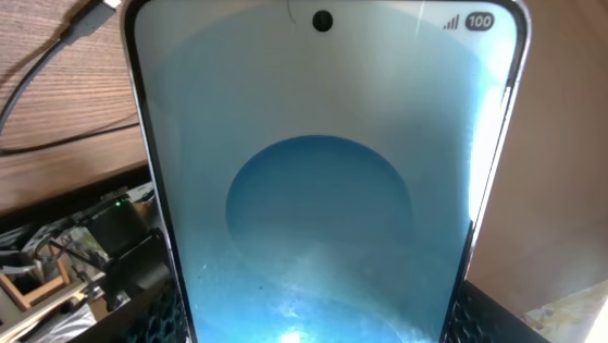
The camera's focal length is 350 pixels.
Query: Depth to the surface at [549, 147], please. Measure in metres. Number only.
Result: 0.762
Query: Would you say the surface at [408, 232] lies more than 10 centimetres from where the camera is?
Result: no
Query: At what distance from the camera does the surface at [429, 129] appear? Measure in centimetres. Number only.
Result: 6.9
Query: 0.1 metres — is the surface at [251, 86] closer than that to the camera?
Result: yes
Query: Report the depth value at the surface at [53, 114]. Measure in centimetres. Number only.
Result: 26.8
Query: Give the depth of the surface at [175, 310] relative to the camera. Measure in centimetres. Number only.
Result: 8.6
